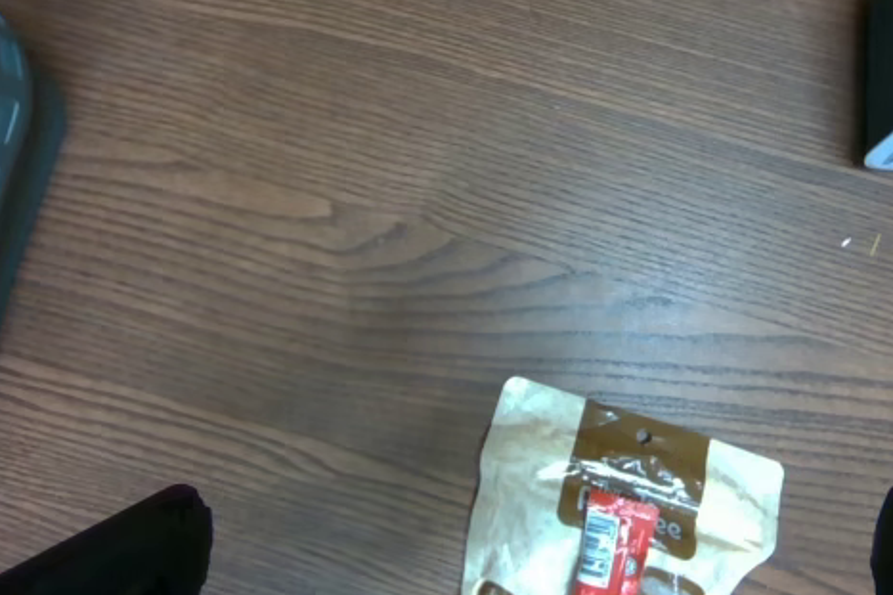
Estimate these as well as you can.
**Question:** what sideways move puts the gripper in line with the snack bag seen at (570, 446)?
**Answer:** 1.9 cm to the right, approximately.

**Question:** How far forward until the jaws are level with the snack bag seen at (570, 446)?
**Answer:** Around 18.3 cm to go.

